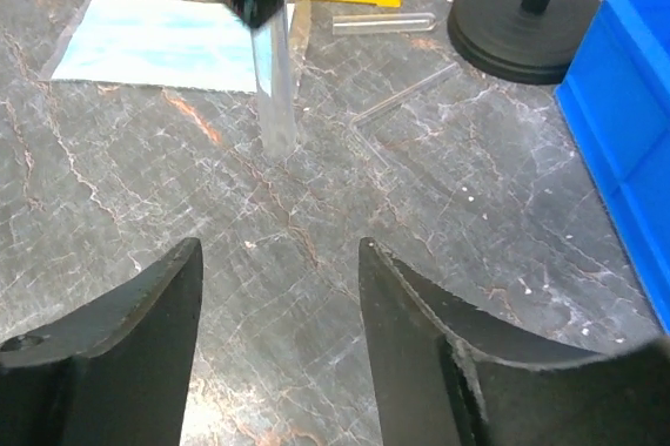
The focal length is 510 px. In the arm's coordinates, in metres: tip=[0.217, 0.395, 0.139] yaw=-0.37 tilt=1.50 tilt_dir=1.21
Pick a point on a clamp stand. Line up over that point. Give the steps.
Clamp stand: at (517, 38)
Going straight down, the gripper lands at: (298, 368)
Offset right in the picture: about 0.153 m
Offset up in the picture: about 0.212 m
Picture right, in the arm's axes = (cos(yaw), sin(yaw)) = (cos(-0.37), sin(-0.37)) = (0.932, -0.362)
Picture up, in the arm's axes = (-sin(yaw), cos(yaw)) = (0.362, 0.932)
Move = offset right * picture right + offset up * picture up = 0.153 * (0.932, -0.362) + 0.212 * (0.362, 0.932) = (0.219, 0.142) m
Goal = tip + move = (0.217, 0.395) + (0.219, 0.142) = (0.436, 0.537) m
Distance to move = sqrt(0.219^2 + 0.142^2) = 0.261 m
Lined up to begin with (within 0.02 m)? 0.261 >= 0.02, so no
